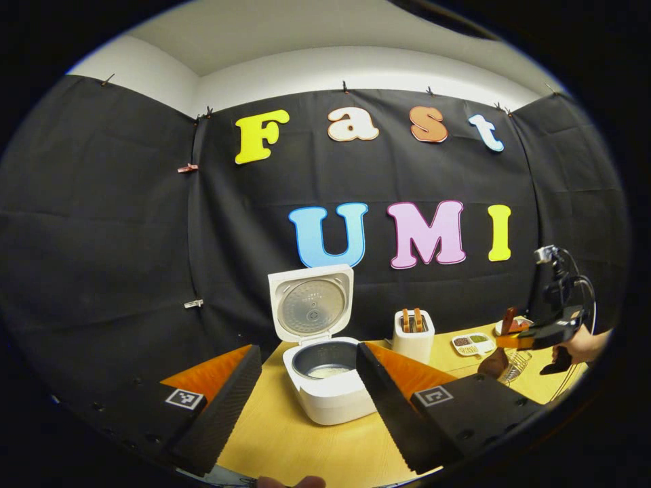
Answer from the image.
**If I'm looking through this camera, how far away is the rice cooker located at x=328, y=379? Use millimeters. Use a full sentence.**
The rice cooker located at x=328, y=379 sits 357 mm from the camera.

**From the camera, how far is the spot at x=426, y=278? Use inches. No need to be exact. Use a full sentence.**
The distance from the camera to the spot at x=426, y=278 is 34 in.

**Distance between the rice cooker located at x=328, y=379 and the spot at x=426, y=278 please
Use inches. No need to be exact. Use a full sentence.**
Measured in 3D, the distance from the rice cooker located at x=328, y=379 to the spot at x=426, y=278 is 27 in.

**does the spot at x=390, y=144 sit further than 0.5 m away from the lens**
Yes.

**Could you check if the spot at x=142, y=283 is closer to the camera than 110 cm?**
Yes.

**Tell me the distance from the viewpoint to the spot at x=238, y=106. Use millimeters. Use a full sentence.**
In camera coordinates, the spot at x=238, y=106 has a depth of 938 mm.

